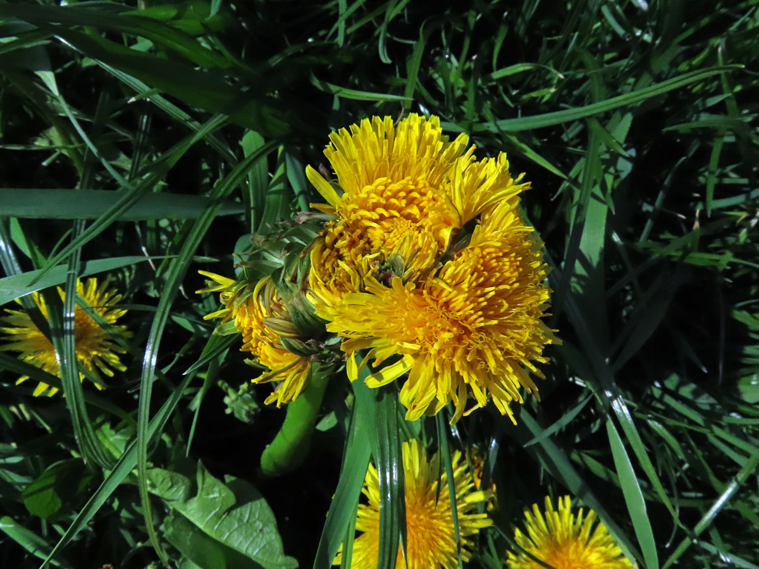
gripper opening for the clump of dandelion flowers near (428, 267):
57 millimetres
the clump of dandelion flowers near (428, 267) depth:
167 millimetres
